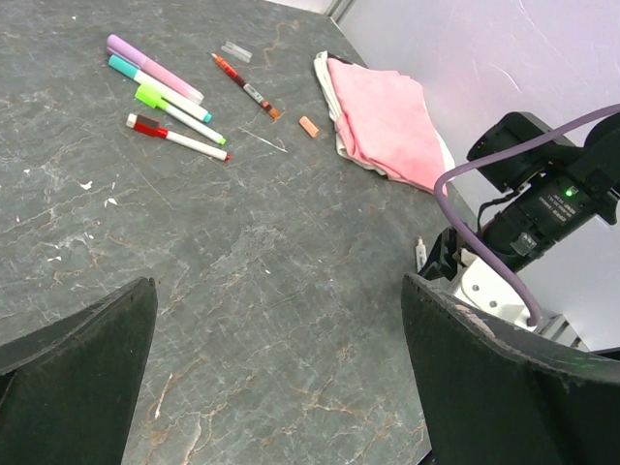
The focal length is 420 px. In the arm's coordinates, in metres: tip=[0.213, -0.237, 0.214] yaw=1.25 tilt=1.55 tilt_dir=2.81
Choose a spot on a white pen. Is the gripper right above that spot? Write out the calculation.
White pen: at (144, 125)
Where the gripper would land: (132, 420)
Gap right in the image: about -0.050 m (measured in the arm's xy plane; from this camera angle, the point appears right of the landing spot)
Gap up in the image: about 0.272 m
Image right, in the arm's axes = (cos(yaw), sin(yaw)) = (cos(1.25), sin(1.25)) = (0.315, 0.949)
Image up, in the arm's axes = (-sin(yaw), cos(yaw)) = (-0.949, 0.315)
Move = gap right * image right + gap up * image up = -0.050 * (0.315, 0.949) + 0.272 * (-0.949, 0.315) = (-0.274, 0.038) m
Target = tip + move = (0.213, -0.237) + (-0.274, 0.038) = (-0.061, -0.199) m
Distance to move = sqrt((-0.274)^2 + 0.038^2) = 0.277 m
Lined up (within 0.02 m)? 0.277 >= 0.02, so no
